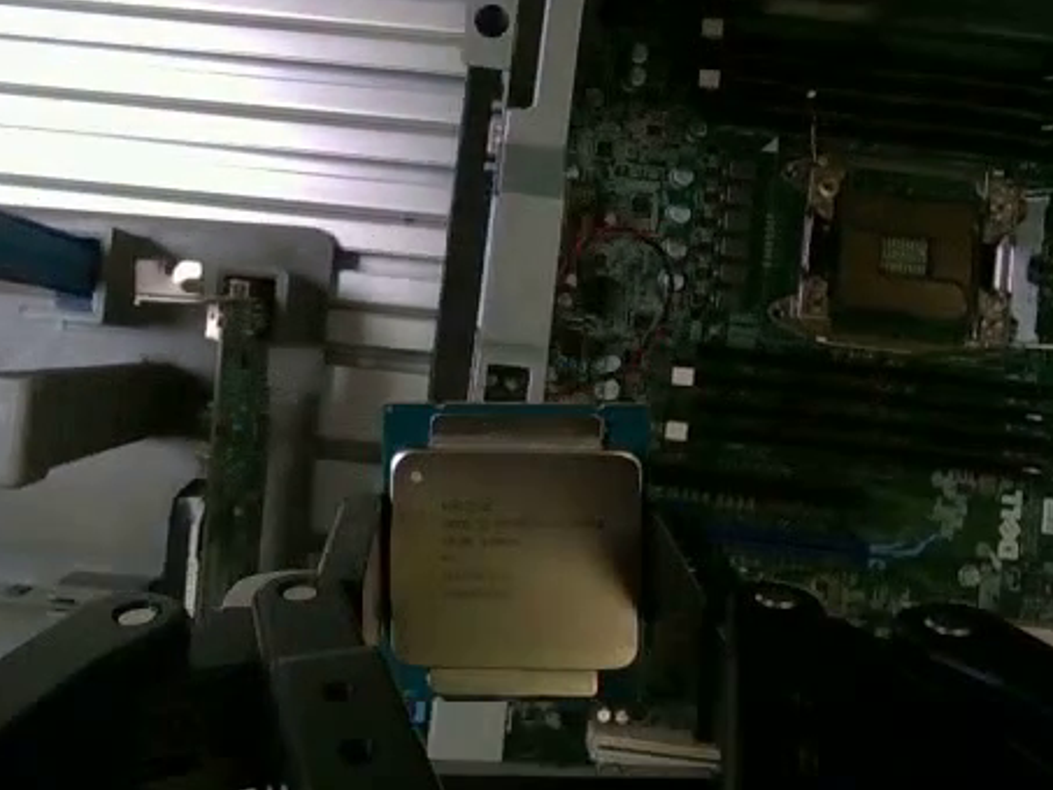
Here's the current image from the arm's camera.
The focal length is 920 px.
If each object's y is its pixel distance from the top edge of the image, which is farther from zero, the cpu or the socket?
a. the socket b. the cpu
b. the cpu
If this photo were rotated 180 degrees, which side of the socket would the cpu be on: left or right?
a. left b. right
b. right
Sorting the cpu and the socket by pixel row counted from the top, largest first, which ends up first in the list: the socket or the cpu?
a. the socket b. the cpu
b. the cpu
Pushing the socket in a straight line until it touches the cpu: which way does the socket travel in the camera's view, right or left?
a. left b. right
a. left
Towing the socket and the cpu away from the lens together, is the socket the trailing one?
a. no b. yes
a. no
